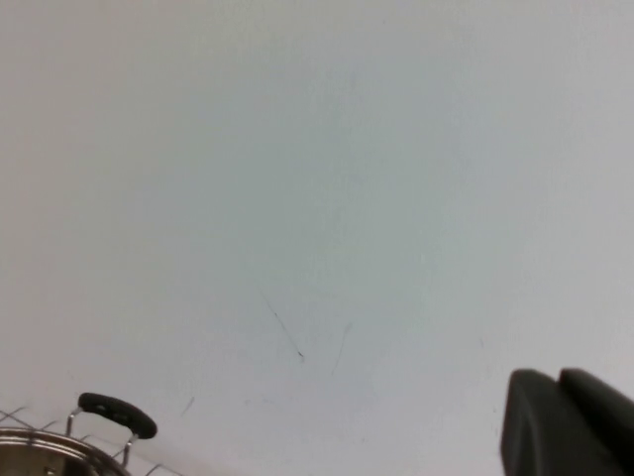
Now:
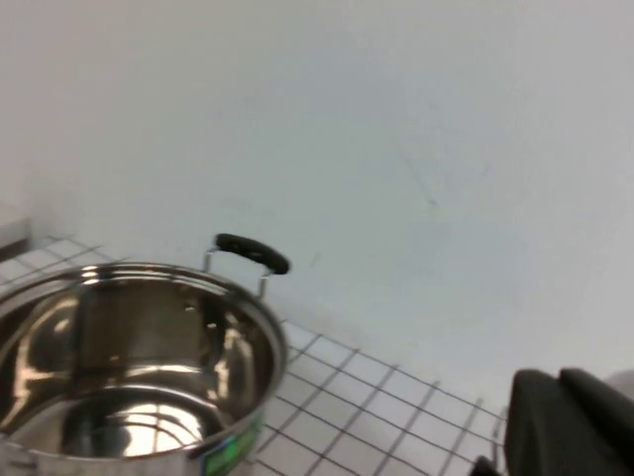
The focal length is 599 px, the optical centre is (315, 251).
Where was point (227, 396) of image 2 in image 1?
out of view
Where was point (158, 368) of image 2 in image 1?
out of view
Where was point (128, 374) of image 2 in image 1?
out of view
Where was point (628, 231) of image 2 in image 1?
[470, 392]
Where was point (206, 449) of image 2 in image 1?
out of view
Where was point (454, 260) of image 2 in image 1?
[322, 408]
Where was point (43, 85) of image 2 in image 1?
out of view
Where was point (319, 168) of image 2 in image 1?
[196, 314]
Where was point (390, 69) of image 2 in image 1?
[263, 234]
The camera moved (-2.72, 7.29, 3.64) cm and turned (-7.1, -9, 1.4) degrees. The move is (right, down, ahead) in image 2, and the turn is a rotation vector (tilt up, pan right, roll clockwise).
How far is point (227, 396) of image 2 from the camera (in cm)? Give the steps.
Same point in image 1: out of view, so can't triangulate
Depth by eye ≈ 50.3 cm
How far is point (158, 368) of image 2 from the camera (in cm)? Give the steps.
Same point in image 1: out of view, so can't triangulate
Depth by eye ≈ 51.6 cm
